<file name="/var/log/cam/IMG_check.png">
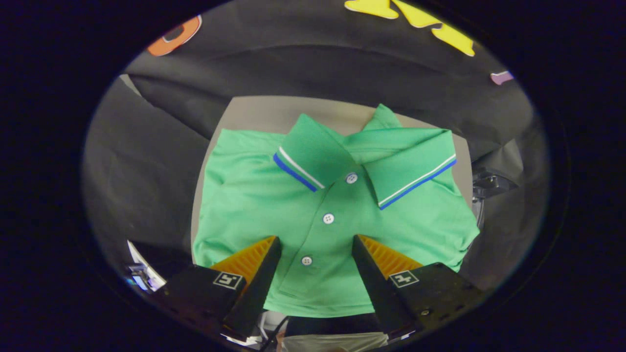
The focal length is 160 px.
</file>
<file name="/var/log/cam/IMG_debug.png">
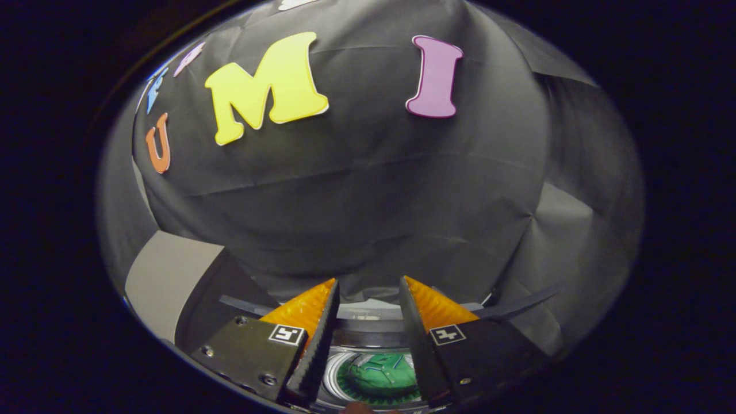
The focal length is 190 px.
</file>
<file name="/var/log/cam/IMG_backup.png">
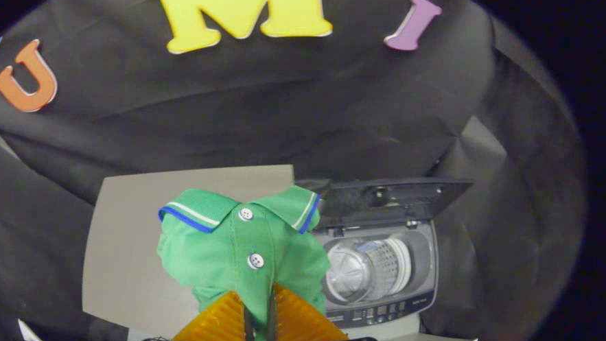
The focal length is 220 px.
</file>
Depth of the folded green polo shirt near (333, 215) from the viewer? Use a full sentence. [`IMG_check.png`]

The estimated depth of the folded green polo shirt near (333, 215) from the camera is 4.6 inches.

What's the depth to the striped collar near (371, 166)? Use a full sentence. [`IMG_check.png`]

Along the camera's viewing axis, the striped collar near (371, 166) is 4.6 inches out.

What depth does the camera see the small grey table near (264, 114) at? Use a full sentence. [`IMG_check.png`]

The distance from the camera to the small grey table near (264, 114) comes out to 5.4 inches.

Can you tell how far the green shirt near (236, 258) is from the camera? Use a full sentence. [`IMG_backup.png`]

Along the camera's viewing axis, the green shirt near (236, 258) is 4.4 inches out.

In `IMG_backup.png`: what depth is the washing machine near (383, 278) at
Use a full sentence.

The camera sees the washing machine near (383, 278) at a depth of 20.6 inches.

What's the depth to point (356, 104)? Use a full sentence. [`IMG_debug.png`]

From where the picture was taken, point (356, 104) is about 13.5 inches away.

